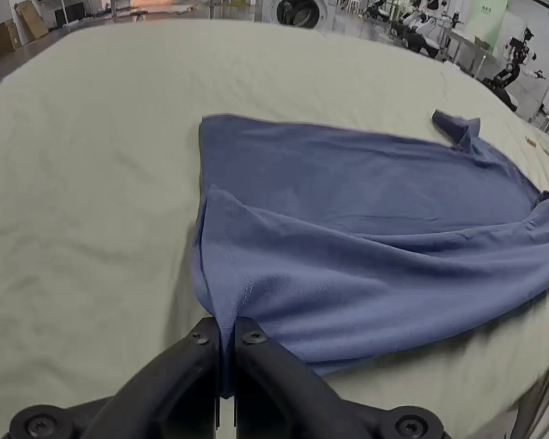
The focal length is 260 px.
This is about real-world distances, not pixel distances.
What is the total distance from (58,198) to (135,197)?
0.088 metres

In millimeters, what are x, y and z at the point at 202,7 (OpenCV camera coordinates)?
(-1201, -4122, 3797)

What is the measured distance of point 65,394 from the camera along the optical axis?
0.112 m

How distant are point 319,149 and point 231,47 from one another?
42.6 centimetres

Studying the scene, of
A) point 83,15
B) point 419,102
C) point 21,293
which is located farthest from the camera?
point 83,15

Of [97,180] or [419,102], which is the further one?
[419,102]

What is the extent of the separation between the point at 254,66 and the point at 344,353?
515 mm

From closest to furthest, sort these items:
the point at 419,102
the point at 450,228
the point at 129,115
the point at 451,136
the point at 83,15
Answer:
the point at 450,228 < the point at 129,115 < the point at 451,136 < the point at 419,102 < the point at 83,15

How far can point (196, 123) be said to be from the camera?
31.3 centimetres

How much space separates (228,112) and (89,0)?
6.560 meters

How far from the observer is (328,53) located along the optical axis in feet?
2.011

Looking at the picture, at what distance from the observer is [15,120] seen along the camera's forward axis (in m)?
0.259

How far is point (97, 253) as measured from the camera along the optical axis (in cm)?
18.1

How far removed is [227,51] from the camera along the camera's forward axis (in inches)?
20.14

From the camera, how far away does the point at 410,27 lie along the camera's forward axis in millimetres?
3714

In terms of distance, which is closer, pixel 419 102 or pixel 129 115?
pixel 129 115

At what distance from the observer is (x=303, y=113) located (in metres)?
0.375

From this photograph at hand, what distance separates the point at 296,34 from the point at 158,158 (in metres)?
0.727

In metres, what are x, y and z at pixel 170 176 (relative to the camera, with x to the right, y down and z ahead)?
(-0.106, -0.044, 0.249)

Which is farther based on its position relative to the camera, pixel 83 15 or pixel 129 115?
pixel 83 15

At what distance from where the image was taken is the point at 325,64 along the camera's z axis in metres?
0.546

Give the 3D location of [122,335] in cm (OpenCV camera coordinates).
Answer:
(-10.4, 8.5, 15.2)

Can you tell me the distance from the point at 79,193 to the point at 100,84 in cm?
28.4
